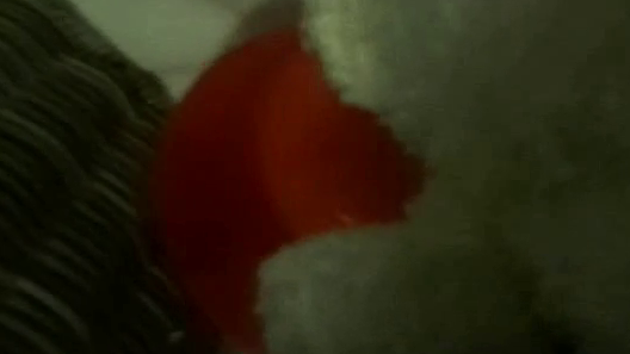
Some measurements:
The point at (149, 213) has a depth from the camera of 25 centimetres.
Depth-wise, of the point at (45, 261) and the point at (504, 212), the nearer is the point at (504, 212).
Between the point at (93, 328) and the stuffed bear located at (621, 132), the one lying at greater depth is the point at (93, 328).
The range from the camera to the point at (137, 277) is 24 centimetres.
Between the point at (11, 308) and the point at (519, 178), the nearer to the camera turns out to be the point at (519, 178).
